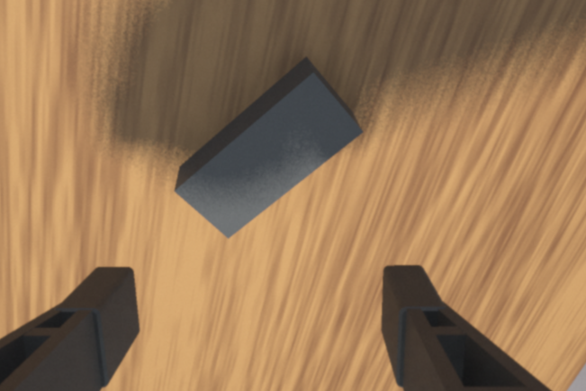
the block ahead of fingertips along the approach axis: 13.0 centimetres.
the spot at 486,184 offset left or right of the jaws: 10.9 centimetres right.
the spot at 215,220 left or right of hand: Left.
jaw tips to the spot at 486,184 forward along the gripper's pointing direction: 17.8 centimetres.
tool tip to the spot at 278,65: 15.6 centimetres.
